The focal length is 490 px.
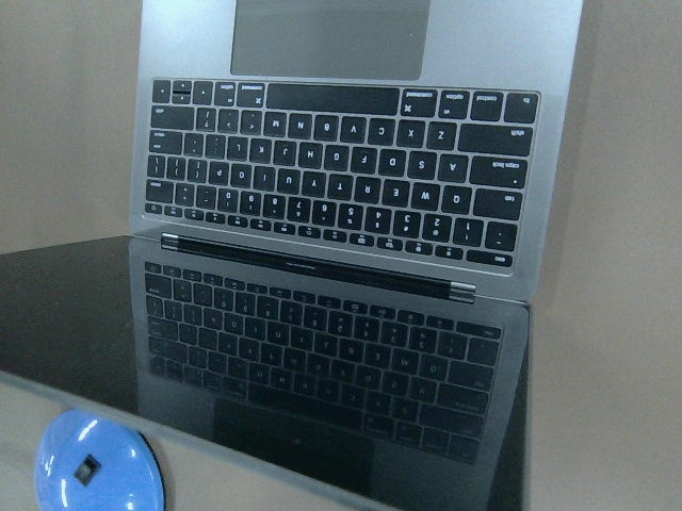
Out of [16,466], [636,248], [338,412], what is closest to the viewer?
[338,412]

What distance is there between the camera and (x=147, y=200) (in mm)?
381

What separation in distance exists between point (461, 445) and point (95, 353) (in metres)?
0.125

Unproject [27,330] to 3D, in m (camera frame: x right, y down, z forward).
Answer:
(-0.119, 0.029, 0.186)

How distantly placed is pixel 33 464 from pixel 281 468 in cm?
46.9

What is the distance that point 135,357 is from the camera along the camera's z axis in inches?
6.76

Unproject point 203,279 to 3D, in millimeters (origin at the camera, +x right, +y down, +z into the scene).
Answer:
(-80, 15, 284)

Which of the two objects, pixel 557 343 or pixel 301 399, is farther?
pixel 557 343

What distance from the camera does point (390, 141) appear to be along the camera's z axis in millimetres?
308

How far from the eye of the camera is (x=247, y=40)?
33.9cm

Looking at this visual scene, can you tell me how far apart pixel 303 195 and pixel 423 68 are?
11.0 cm

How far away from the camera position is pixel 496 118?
0.937 ft

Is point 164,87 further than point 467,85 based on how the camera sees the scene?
Yes

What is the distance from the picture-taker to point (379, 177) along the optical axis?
312 mm

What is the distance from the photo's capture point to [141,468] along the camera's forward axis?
0.401 meters

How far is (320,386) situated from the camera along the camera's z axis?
0.535 feet

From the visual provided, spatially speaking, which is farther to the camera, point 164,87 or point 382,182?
point 164,87

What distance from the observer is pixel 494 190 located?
0.947 ft

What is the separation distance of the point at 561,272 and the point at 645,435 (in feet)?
0.339

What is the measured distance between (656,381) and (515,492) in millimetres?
208

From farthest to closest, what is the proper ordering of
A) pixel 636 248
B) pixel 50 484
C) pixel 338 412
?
pixel 50 484 → pixel 636 248 → pixel 338 412

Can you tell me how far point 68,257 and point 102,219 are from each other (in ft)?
0.376

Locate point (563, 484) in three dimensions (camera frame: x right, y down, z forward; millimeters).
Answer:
(133, 140, 297)
